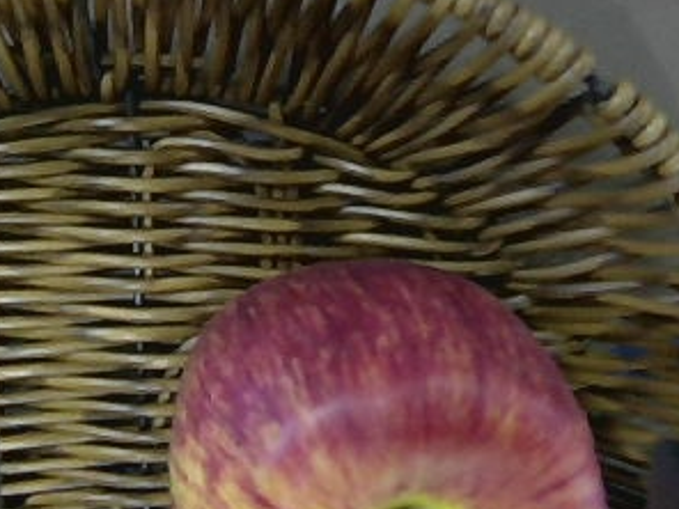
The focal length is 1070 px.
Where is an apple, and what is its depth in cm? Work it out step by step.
Pixel: (386, 487)
Edges: (170, 464), (597, 464)
Size in pixels = 597 - 170 = 427 px
True size: about 7.4 cm
Depth = focal length * true size / size in pixels = 1070 * 7.4 / 427 = 18.5 cm
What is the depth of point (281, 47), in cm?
20.1
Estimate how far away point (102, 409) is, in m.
0.230
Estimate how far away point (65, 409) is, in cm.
23.1
